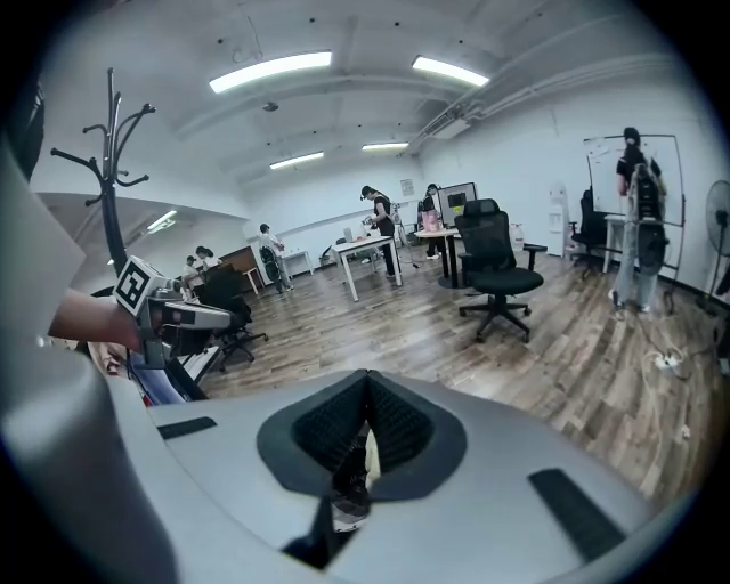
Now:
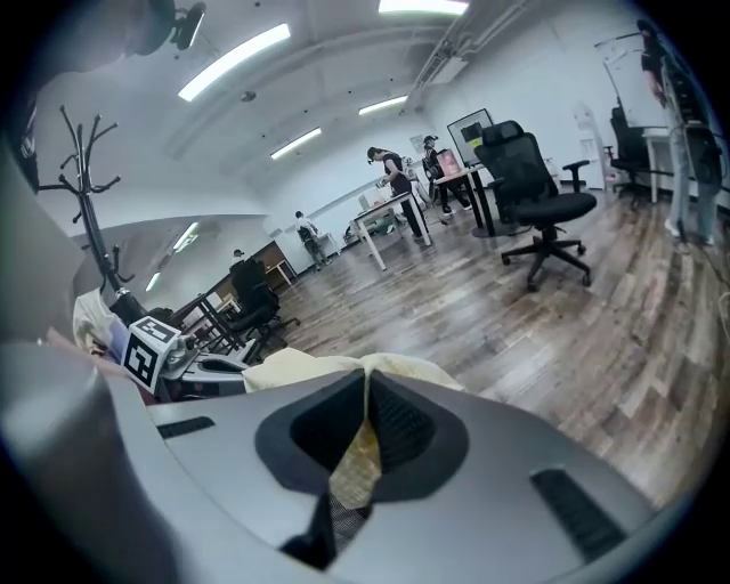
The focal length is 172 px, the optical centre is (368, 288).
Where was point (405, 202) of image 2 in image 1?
[386, 245]
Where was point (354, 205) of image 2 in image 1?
[336, 231]
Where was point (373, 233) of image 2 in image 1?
[349, 260]
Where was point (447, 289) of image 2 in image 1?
[411, 330]
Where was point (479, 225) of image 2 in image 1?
[445, 275]
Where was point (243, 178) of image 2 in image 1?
[236, 177]
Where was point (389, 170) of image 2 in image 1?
[378, 212]
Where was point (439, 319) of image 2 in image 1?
[401, 356]
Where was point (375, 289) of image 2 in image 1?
[347, 318]
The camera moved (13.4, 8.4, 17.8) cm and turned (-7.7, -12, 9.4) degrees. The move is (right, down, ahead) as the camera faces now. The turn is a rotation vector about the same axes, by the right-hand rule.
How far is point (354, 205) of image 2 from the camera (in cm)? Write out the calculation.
Same point in image 1: (336, 231)
Lens distortion: small
With the camera's turn undone = (336, 231) rotated by (7.7, 12, -9.4) degrees = (361, 209)
Shift in x = 361 - 354 = 7 px, too small to triangulate
Estimated depth ~ 472.6 cm
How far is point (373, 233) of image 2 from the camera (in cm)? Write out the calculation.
Same point in image 1: (349, 260)
Lens distortion: small
With the camera's turn undone = (349, 260) rotated by (7.7, 12, -9.4) degrees = (379, 236)
Shift in x = 379 - 373 = 6 px, too small to triangulate
Estimated depth ~ 496.2 cm
